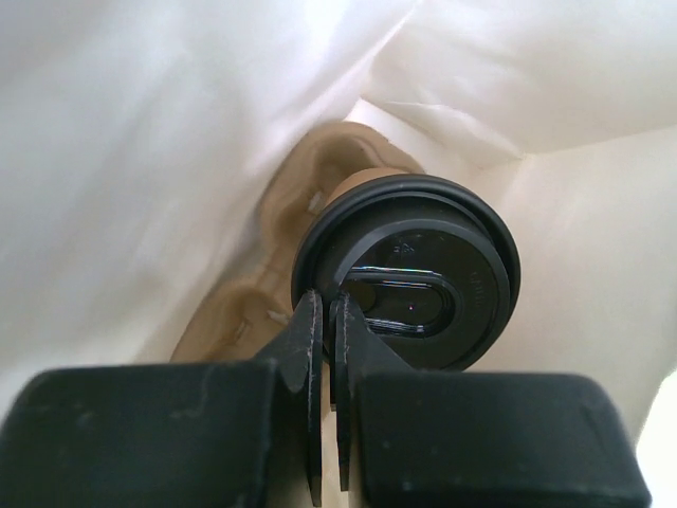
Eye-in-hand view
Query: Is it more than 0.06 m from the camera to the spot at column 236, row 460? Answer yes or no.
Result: no
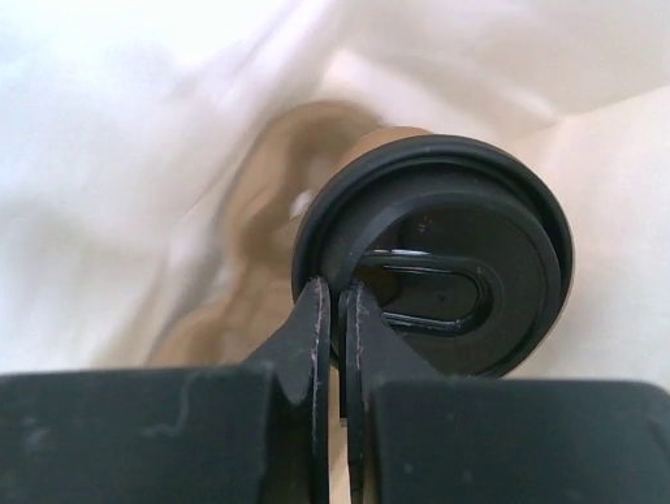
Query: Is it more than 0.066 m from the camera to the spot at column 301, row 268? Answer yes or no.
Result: yes
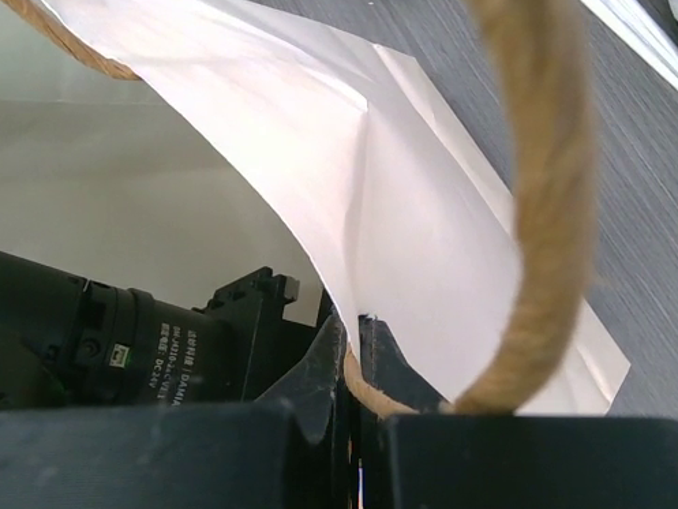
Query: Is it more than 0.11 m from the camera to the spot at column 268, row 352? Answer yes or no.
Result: yes
